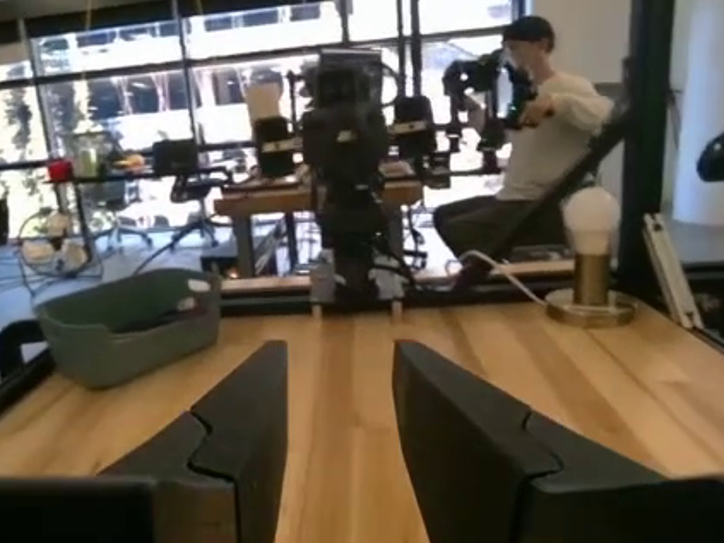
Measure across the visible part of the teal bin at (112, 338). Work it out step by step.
True size ≈ 19.6 cm
Edges: (51, 352), (218, 301)
Size in the image = √((218 - 51)² + (352 - 301)²) = 175 px
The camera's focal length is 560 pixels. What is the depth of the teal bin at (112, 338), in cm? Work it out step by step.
Distance from the camera = focal length × true size / size in the image = 560 × 19.6 / 175 = 62.7 cm
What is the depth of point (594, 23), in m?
3.91
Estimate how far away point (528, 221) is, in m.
0.71
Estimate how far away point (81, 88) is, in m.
4.62
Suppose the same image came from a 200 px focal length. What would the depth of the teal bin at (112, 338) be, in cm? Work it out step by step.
Distance from the camera = focal length × true size / size in the image = 200 × 19.6 / 175 = 22.4 cm
